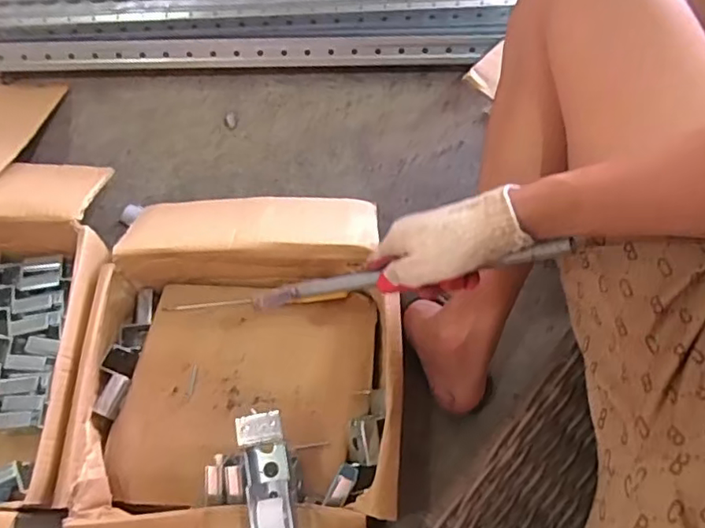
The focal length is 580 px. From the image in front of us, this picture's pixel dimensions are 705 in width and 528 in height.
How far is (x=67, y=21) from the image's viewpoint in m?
0.913

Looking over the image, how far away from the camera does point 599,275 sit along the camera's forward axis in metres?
0.491

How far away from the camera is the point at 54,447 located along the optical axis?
1.925 feet

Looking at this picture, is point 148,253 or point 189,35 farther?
point 189,35

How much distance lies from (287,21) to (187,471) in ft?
2.188

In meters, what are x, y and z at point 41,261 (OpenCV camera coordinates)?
(-0.410, -0.002, 0.763)

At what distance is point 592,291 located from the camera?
497 mm

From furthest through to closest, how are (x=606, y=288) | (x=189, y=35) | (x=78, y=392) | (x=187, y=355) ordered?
(x=189, y=35) → (x=187, y=355) → (x=78, y=392) → (x=606, y=288)

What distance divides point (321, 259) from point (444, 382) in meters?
0.199

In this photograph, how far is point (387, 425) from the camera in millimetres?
597

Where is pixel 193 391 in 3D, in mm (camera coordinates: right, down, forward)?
(-187, 151, 671)

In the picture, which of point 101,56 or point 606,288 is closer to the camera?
point 606,288

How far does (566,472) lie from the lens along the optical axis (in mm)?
506

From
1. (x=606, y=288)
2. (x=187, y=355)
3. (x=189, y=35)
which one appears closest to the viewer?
(x=606, y=288)

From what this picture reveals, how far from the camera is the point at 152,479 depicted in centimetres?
63.1

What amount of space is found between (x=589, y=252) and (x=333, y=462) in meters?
0.350

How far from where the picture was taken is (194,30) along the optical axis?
0.910m

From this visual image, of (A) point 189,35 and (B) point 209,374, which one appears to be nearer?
(B) point 209,374

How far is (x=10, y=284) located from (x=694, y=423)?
30.21 inches

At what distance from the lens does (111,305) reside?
2.224 ft

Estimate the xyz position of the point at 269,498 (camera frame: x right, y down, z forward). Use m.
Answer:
(-0.082, 0.233, 0.559)

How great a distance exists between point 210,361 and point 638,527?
478 mm

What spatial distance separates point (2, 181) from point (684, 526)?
81.4cm
